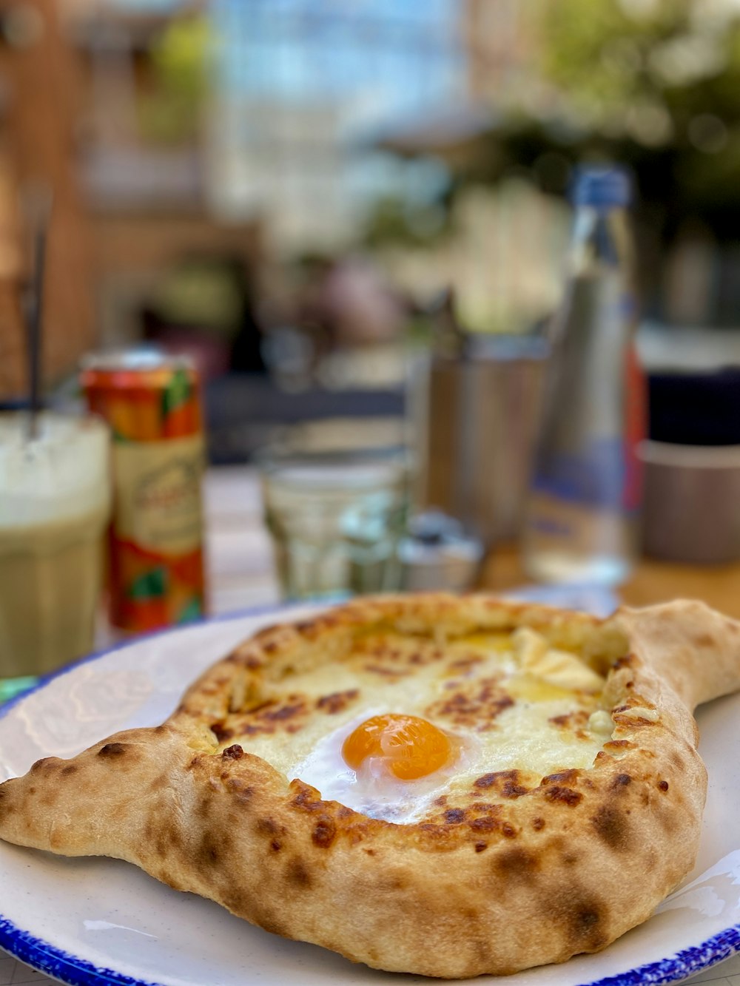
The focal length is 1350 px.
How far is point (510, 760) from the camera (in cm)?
46.4
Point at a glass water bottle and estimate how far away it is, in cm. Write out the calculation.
Position in the image: (591, 403)
Edge pixels: (579, 581), (606, 169)
Span in the image = √((606 - 579)² + (581 - 169)²) = 413 px
Physical span ≈ 21.6 cm
Distance = focal length × physical span / span in the image = 1350 × 21.6 / 413 = 70.6 cm
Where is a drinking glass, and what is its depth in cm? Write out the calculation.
Position in the image: (336, 521)
Edge pixels: (324, 453), (345, 595)
Span in the image = √((345 - 324)² + (595 - 453)²) = 144 px
Physical span ≈ 7.3 cm
Distance = focal length × physical span / span in the image = 1350 × 7.3 / 144 = 68.4 cm
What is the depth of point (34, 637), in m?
0.61
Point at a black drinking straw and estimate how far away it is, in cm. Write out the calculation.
Position in the image: (35, 293)
Edge pixels: (32, 437), (38, 184)
Span in the image = √((38 - 32)² + (437 - 184)²) = 253 px
Physical span ≈ 10.8 cm
Distance = focal length × physical span / span in the image = 1350 × 10.8 / 253 = 57.6 cm
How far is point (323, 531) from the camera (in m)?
0.69
